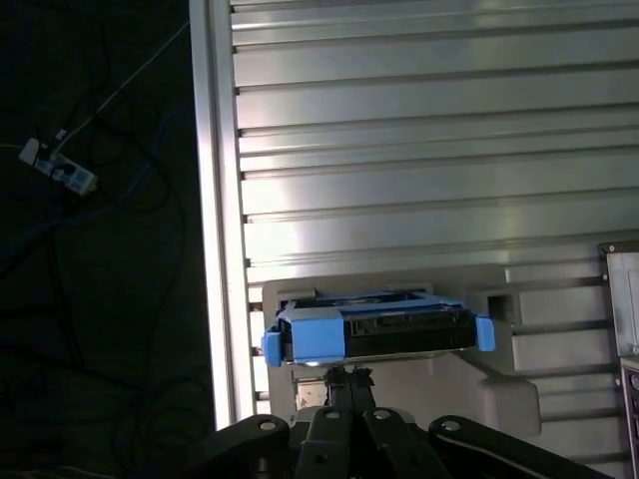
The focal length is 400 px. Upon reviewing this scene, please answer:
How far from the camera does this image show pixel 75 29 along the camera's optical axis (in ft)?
3.89

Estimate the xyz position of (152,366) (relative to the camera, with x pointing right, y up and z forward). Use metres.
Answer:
(-0.487, -0.356, 1.143)

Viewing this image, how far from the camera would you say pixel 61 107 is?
117.0cm

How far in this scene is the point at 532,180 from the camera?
1.183ft

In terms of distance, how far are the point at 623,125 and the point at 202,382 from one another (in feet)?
3.69

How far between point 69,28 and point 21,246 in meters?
0.69

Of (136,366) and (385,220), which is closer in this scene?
(385,220)

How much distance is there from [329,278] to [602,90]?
31.0 cm

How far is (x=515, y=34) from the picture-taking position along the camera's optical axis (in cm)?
36.6

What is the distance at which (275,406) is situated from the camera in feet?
1.12

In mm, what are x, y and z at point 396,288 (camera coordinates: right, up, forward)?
(66, -38, 338)

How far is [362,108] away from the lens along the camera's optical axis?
0.36 metres

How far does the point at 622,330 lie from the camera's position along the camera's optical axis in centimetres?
34.3

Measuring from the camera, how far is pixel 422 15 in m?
0.37

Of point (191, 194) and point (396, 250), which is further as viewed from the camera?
point (191, 194)

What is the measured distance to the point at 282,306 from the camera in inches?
12.49

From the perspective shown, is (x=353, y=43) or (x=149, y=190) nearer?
(x=353, y=43)

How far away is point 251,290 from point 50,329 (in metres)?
1.08

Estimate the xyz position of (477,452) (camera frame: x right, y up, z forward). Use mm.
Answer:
(39, -52, 97)

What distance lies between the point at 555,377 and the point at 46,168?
130.3 centimetres

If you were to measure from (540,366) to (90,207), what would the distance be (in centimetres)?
121.0
